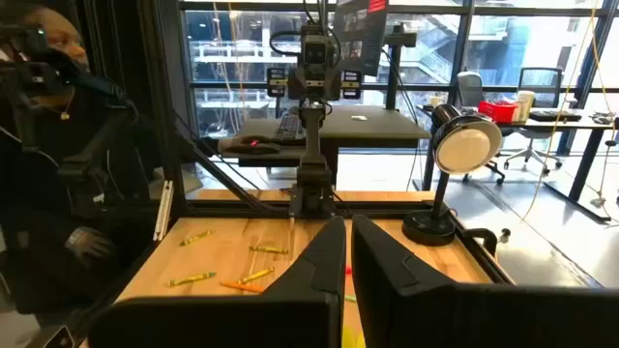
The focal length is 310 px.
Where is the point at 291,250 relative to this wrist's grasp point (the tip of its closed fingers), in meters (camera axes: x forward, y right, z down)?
(0.594, -0.063, 0.154)

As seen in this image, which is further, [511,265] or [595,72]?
[595,72]

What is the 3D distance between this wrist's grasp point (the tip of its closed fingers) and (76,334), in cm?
56.7

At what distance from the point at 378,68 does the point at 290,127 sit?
1.436 ft

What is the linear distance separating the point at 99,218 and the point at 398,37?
4.111ft

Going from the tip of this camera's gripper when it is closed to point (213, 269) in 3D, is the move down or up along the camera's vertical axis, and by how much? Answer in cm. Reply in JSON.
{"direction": "down", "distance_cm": 17.7}

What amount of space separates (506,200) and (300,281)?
3.045 metres

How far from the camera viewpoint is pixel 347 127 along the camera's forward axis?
1.188 meters

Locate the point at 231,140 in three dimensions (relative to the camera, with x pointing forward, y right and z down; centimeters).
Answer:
(119.3, -31.8, -12.6)

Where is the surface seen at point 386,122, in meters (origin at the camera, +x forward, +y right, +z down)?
(1.296, 0.295, -0.213)

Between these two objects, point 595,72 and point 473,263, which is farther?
point 595,72

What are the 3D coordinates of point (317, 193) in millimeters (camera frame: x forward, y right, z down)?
(820, 7, 52)

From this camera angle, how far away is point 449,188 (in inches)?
111.56

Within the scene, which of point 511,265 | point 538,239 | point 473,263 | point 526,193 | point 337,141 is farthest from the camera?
point 526,193

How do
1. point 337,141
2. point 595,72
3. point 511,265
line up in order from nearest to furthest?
point 337,141
point 511,265
point 595,72

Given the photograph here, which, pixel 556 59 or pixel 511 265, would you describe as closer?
pixel 511 265

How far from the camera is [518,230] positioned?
2197mm

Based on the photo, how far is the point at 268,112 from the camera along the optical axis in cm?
348.0

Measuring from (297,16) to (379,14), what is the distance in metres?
2.363

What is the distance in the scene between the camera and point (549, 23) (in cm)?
316.4

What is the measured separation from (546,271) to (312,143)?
70.63 inches

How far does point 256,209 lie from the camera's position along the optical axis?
83.0 cm

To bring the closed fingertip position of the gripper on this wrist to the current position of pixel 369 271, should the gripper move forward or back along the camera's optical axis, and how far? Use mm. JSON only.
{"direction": "back", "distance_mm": 37}

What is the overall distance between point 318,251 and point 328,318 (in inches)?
1.57

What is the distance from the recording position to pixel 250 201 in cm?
82.2

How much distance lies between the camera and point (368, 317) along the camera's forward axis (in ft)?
0.250

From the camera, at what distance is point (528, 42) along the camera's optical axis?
10.617ft
